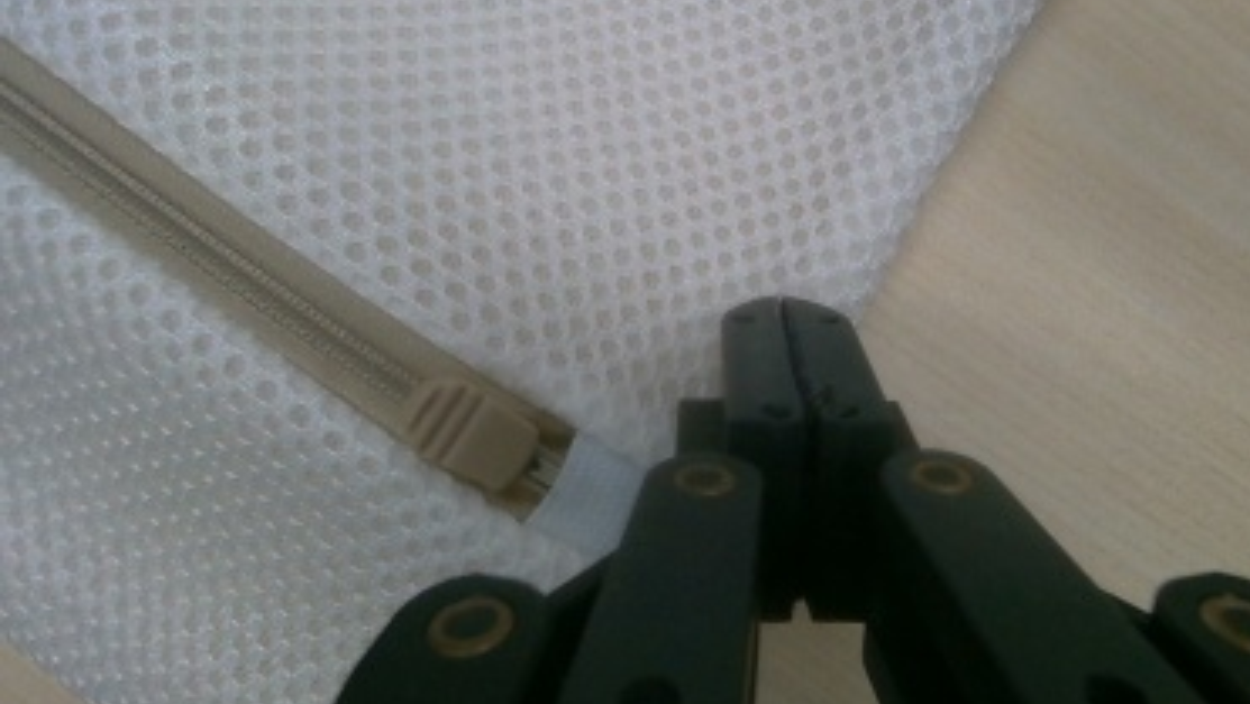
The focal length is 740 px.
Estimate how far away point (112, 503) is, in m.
0.110
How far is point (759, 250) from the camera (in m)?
0.099
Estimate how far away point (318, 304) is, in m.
0.111
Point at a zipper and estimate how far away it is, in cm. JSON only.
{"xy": [480, 432], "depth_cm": 9.6}
